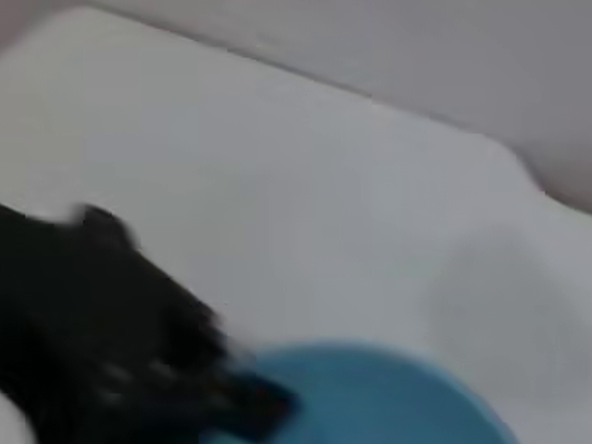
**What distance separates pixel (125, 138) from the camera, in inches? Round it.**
25 in

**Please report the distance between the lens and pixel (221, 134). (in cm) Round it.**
61 cm

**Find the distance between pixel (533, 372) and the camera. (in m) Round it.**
0.49 m

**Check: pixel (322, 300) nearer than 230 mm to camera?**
Nope

